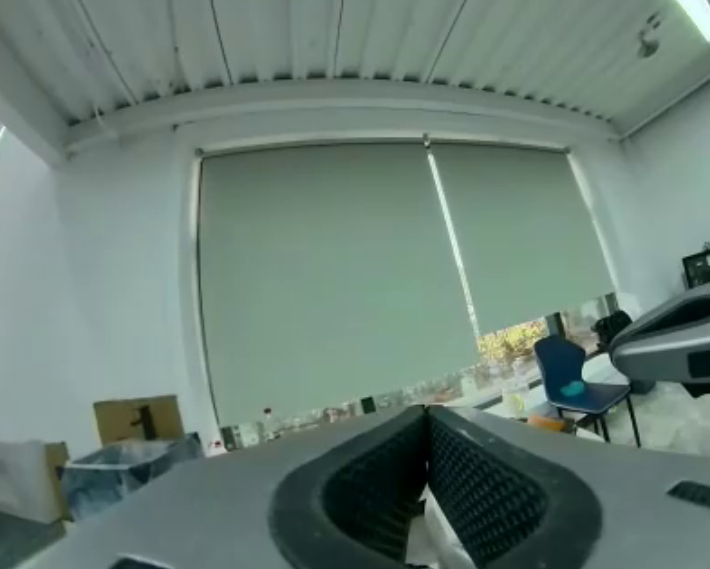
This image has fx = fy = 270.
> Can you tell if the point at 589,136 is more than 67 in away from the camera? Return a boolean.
true
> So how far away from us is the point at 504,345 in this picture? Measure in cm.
217.2 cm
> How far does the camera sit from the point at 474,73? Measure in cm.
192.1 cm
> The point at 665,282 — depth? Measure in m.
2.111 m
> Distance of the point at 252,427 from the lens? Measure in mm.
2027 mm
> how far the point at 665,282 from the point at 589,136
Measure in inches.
87.8 in
